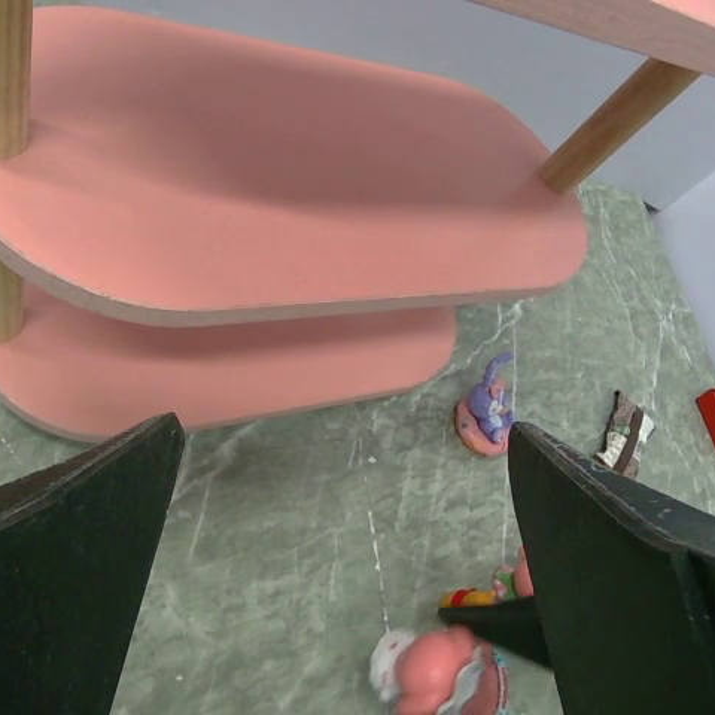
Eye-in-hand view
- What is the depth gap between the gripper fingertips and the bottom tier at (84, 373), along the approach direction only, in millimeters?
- 150 mm
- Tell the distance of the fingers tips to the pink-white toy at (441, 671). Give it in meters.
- 0.205 m
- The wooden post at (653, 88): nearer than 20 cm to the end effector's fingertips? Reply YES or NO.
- NO
